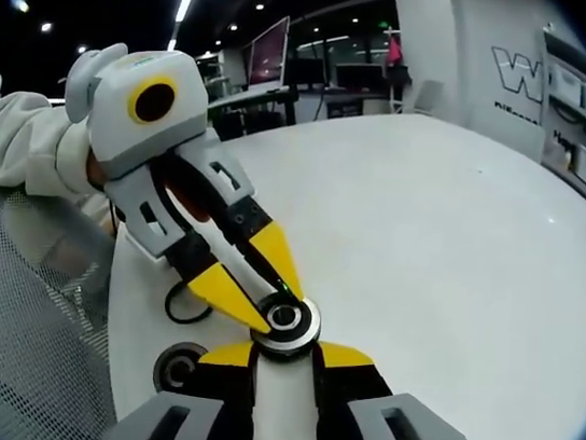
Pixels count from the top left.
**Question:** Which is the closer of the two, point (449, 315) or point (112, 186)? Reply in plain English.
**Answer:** That's point (112, 186).

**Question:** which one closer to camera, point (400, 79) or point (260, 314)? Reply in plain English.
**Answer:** Point (260, 314), I think.

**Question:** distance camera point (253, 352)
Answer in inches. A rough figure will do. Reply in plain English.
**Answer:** 4 in, roughly.

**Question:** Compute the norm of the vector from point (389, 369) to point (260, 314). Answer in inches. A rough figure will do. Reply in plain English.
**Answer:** Best guess: 3 in.

